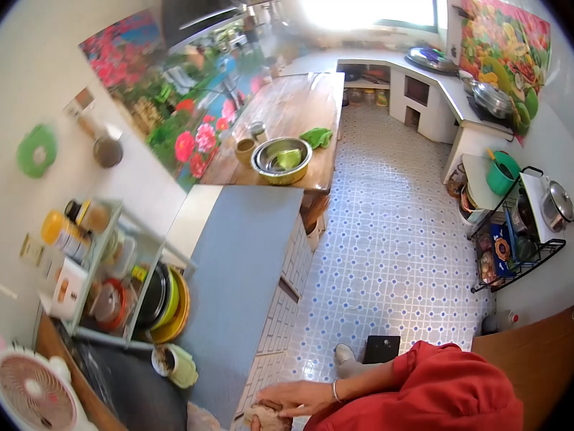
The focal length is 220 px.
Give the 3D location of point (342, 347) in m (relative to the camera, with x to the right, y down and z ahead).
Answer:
(0.355, 0.823, 1.167)

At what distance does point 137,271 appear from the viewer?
60.2 cm

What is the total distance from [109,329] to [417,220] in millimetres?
1949

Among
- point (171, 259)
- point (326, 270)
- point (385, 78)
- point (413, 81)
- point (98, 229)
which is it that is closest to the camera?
point (98, 229)

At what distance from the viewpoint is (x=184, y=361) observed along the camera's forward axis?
0.554m

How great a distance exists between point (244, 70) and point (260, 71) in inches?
8.98

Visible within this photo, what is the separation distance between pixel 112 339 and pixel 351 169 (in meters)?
2.049

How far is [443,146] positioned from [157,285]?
282.7 centimetres

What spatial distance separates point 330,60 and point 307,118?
1186 mm

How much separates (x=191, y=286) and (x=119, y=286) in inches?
11.79

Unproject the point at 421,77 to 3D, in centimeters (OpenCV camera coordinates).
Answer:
(133.6, -133.3, 153.2)

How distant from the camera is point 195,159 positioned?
3.637 feet

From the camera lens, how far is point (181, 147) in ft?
3.229

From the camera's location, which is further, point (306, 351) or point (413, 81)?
point (413, 81)

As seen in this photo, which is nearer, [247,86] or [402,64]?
[247,86]

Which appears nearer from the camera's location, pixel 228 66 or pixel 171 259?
pixel 171 259

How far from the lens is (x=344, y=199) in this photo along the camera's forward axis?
1.766 meters

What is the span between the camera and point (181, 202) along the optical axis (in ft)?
3.421

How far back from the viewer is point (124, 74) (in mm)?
571

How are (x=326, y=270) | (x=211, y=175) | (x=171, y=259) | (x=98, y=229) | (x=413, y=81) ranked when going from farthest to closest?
1. (x=413, y=81)
2. (x=326, y=270)
3. (x=211, y=175)
4. (x=171, y=259)
5. (x=98, y=229)

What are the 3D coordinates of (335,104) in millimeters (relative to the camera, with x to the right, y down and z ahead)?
(332, -753, 1333)

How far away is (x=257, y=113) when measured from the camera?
1.480 meters

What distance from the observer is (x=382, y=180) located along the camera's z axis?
1.799 metres
